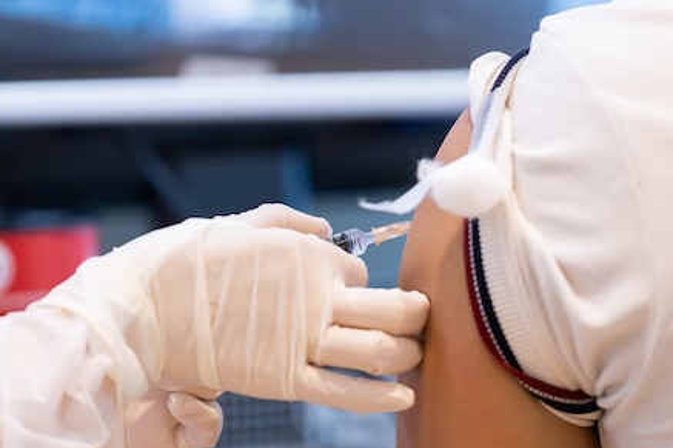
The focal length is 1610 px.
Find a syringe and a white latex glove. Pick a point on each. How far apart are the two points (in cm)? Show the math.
Syringe: at (368, 237), depth ≈ 73.8 cm
White latex glove: at (247, 313), depth ≈ 67.0 cm
Gap across the image ≈ 5.6 cm
Depth gap = 73.8 - 67.0 = 6.8 cm
Distance = sqrt(gap across the image^2 + depth gap^2) = sqrt(5.6^2 + 6.8^2) = 8.8 cm
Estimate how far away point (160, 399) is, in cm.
70.3
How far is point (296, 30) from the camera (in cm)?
129.7
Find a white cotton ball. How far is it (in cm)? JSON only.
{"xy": [468, 185], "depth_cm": 62.8}
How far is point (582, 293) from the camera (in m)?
0.62
